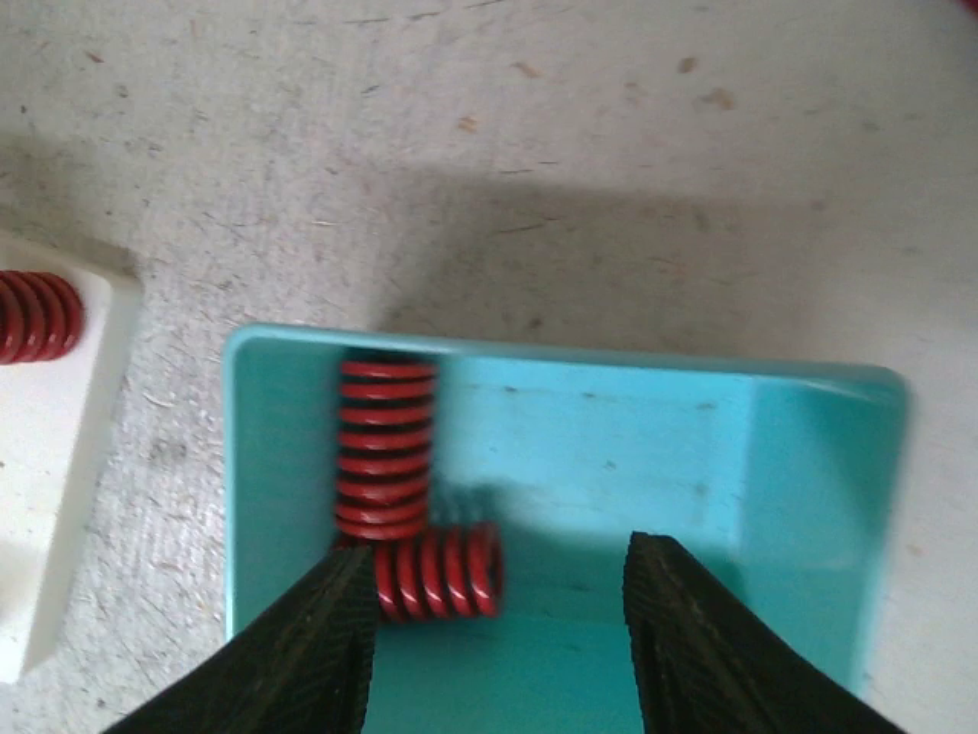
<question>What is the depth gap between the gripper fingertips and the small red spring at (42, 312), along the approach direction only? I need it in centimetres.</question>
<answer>Roughly 9.5 cm.</answer>
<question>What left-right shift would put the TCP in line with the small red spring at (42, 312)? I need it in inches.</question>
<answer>5.4 in to the left.</answer>
